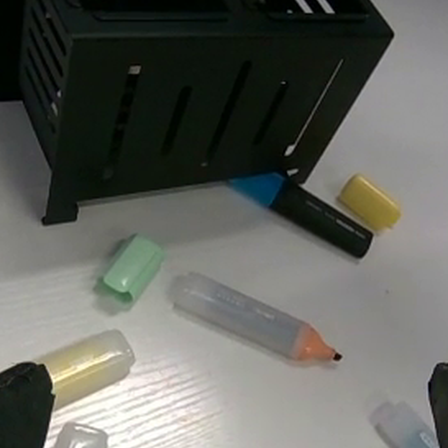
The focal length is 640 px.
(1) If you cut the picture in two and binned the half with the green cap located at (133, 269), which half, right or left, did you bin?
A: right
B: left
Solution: B
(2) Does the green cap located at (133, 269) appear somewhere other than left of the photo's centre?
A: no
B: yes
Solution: A
